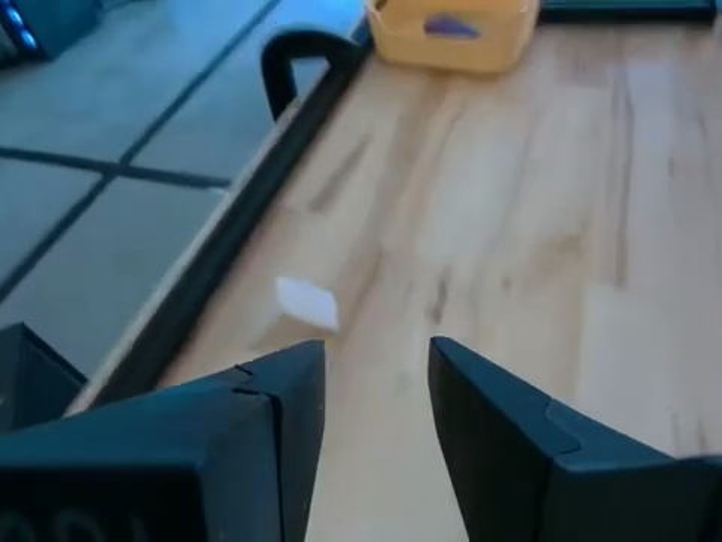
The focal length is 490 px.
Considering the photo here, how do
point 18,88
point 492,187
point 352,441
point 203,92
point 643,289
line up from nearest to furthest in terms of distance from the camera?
point 352,441 < point 643,289 < point 492,187 < point 203,92 < point 18,88

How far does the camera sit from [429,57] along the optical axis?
46.3 centimetres

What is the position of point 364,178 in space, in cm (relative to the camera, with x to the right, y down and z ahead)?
(0.3, -7.3, 38.7)

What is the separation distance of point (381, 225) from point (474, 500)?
0.923 feet

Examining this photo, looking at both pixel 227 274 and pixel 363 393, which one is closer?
pixel 363 393

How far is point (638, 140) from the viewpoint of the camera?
37.4 cm

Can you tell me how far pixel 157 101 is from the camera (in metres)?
2.275

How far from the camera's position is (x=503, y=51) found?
440 mm

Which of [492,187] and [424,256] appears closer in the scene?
[424,256]

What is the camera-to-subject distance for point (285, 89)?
0.505m

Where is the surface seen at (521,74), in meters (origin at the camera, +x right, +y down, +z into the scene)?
(0.144, -0.178, 0.451)

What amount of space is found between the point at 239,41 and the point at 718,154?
2638 millimetres

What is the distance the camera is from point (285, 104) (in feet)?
1.688

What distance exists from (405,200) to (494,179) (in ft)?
0.222

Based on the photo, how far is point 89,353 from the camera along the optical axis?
1355 mm

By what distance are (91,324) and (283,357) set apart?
5.135ft

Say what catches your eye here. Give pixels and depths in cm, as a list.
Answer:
- black frame rail [294, 140]: 41.7 cm

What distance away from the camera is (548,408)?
0.237 feet
